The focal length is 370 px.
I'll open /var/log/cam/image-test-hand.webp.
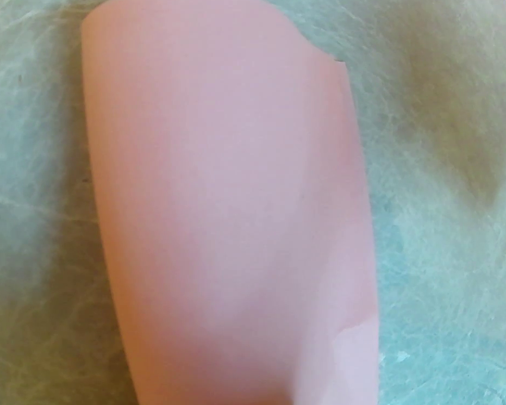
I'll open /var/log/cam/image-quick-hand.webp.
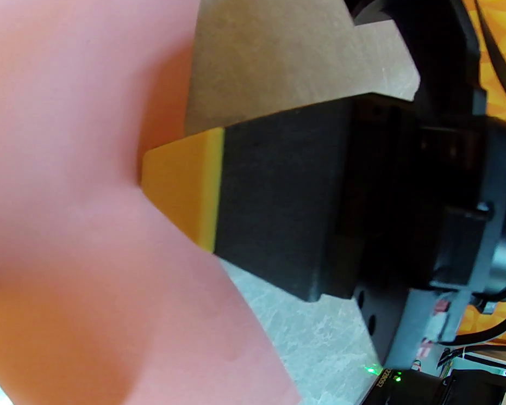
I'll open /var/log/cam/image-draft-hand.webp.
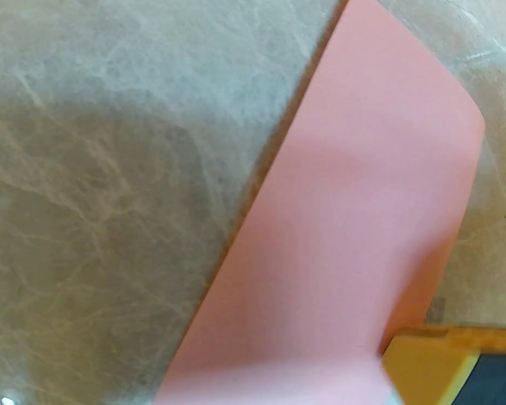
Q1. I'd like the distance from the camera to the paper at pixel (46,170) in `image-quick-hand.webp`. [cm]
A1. Roughly 9.9 cm

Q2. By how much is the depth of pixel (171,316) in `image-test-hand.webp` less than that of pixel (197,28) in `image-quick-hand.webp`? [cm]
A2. 5.6 cm

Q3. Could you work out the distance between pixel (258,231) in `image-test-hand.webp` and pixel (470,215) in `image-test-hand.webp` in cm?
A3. Roughly 12.3 cm

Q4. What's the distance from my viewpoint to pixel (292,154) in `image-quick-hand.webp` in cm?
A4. Roughly 9.6 cm

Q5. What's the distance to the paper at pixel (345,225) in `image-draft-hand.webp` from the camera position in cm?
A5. Roughly 12.3 cm

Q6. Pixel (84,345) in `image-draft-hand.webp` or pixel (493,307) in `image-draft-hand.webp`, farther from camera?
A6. Pixel (493,307) in `image-draft-hand.webp`

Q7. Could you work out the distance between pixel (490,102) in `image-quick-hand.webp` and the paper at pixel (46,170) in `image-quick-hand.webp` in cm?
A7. Roughly 51.9 cm

